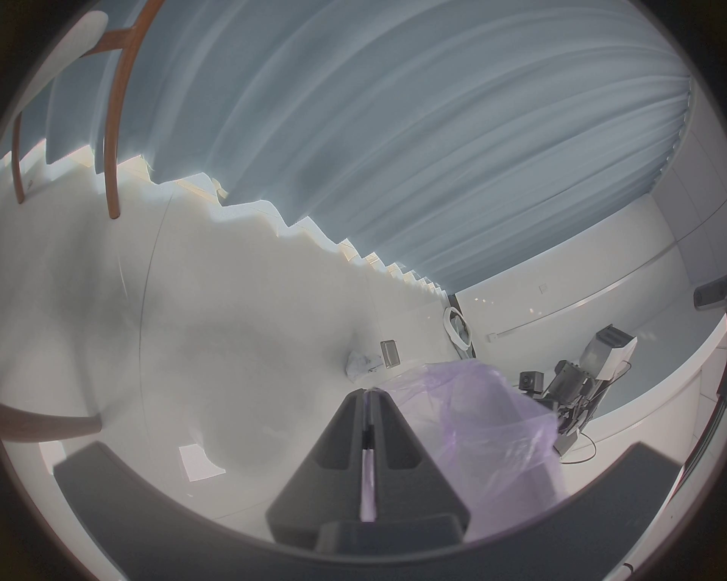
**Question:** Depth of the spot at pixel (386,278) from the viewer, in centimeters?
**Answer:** 111.2 centimeters.

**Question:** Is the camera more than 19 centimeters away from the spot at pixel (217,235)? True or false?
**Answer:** True.

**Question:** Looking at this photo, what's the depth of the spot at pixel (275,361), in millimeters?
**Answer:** 451 millimeters.

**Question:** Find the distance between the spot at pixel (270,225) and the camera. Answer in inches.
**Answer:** 24.1 inches.

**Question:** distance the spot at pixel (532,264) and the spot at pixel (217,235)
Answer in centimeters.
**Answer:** 244.3 centimeters.

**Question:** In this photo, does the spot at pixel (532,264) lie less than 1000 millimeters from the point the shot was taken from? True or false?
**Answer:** False.

